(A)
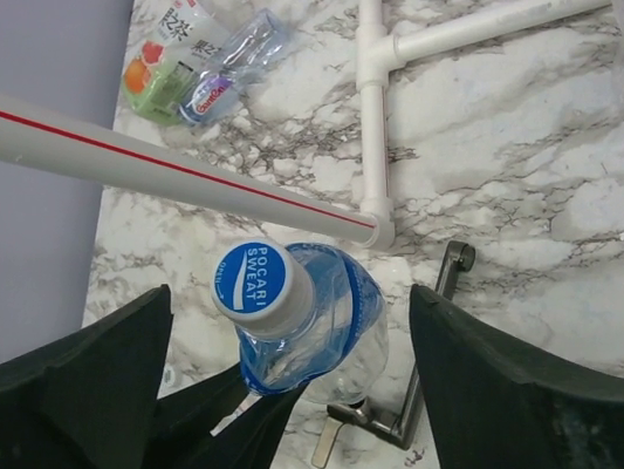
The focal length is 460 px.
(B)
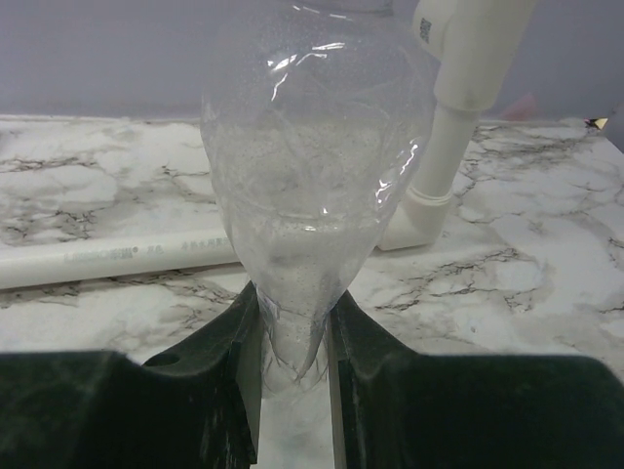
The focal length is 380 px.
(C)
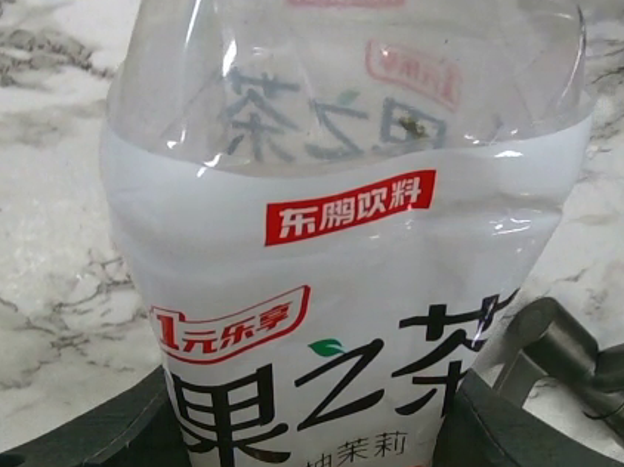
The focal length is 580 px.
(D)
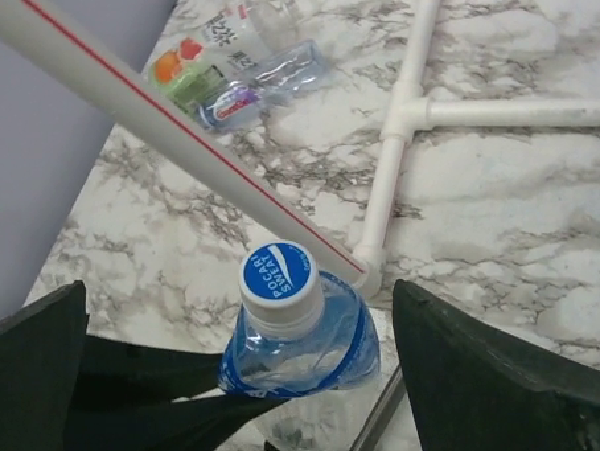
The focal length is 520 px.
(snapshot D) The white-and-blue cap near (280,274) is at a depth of 7.3 inches.
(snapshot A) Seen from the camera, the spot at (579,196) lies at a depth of 14.9 inches.
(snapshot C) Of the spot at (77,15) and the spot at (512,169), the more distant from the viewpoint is the spot at (77,15).
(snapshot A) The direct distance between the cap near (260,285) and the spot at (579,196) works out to 13.2 inches.
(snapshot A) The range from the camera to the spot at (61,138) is 7.1 inches.
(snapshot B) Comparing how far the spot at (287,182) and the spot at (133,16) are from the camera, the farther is the spot at (133,16).
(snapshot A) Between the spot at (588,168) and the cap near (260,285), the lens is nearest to the cap near (260,285).
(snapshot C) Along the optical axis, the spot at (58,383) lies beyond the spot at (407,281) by 6.0 inches.
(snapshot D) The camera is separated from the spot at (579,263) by 17.7 inches.
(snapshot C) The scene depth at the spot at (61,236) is 9.6 inches.
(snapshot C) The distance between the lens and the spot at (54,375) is 9.5 inches.
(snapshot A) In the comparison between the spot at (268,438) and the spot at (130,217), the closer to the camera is the spot at (268,438).
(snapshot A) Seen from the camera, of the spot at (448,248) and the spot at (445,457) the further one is the spot at (448,248).
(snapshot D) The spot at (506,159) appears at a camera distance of 20.1 inches.
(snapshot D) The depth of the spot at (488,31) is 22.6 inches.
